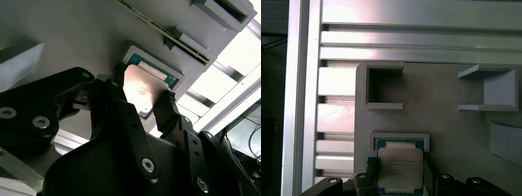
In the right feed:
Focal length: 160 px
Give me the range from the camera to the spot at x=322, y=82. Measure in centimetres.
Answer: 17.7 cm.
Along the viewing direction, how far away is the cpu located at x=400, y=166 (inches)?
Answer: 5.8 in.
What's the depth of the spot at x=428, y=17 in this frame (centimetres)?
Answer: 17.8 cm.
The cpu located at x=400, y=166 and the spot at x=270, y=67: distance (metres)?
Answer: 1.221 m.
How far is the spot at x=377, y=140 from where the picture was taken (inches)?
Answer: 6.2 in.
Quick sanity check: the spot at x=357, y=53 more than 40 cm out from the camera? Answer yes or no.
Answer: No.
